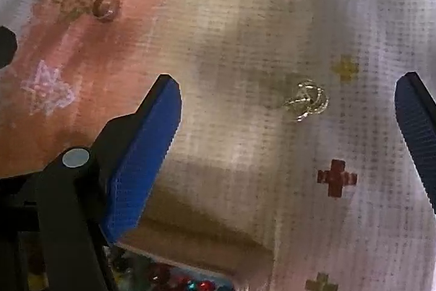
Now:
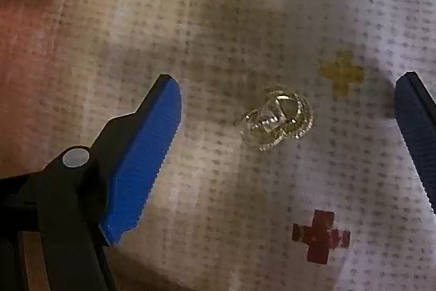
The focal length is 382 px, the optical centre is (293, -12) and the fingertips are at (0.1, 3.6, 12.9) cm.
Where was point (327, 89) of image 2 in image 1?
[337, 80]
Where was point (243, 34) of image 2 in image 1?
[281, 50]
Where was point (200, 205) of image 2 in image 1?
[253, 165]
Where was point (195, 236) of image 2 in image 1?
[249, 188]
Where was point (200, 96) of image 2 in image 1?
[253, 91]
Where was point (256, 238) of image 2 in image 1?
[292, 186]
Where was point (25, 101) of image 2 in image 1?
[121, 105]
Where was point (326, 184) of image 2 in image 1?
[339, 142]
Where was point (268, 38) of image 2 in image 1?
[298, 51]
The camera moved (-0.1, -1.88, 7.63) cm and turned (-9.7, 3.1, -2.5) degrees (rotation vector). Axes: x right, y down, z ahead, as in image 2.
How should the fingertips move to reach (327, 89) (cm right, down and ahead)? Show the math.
Match in image 1: (337, 80)
Lens distortion: small
With the camera's turn undone = (337, 80) rotated by (9.7, -3.1, 2.5) degrees = (313, 15)
Parallax in y = 15 - 89 = -74 px
Pixels from centre = 15 - (-12) = 27 px
Depth = (focal length * move down - pixels from centre * move ahead) / parallax = (382 * (-1.88) - 27 * 7.63) / (-74) = (-718.16 - 206.01) / (-74) = -924.17 / (-74) = 12.5 cm
Right of the camera = (x - centre x) * depth / focal length = (327 - 293) * 12.5 / 382 = 1.1 cm
Down from the camera = (y - centre y) * depth / focal length = (89 - (-12)) * 12.5 / 382 = 3.3 cm
From the fingertips = (right, down, depth) - fingertips = (1.1, 3.3, 12.5) - (0.1, 3.6, 12.9) = (1.0, -0.3, -0.4) cm
Between the fingers? yes
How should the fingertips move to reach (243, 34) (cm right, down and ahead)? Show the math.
Match in image 1: (281, 50)
Lens distortion: small
With the camera's turn undone = (281, 50) rotated by (9.7, -3.1, 2.5) degrees = (259, -16)
Parallax in y = -16 - 34 = -50 px
Pixels from centre = -16 - (-12) = -4 px
Depth = (focal length * move down - pixels from centre * move ahead) / parallax = (382 * (-1.88) - (-4) * 7.63) / (-50) = (-718.16 - (-30.52)) / (-50) = -687.64 / (-50) = 13.8 cm
Right of the camera = (x - centre x) * depth / focal length = (243 - 293) * 13.8 / 382 = -1.8 cm
Down from the camera = (y - centre y) * depth / focal length = (34 - (-12)) * 13.8 / 382 = 1.7 cm
From the fingertips = (right, down, depth) - fingertips = (-1.8, 1.7, 13.8) - (0.1, 3.6, 12.9) = (-1.9, -1.9, 0.9) cm
Between the fingers? maybe
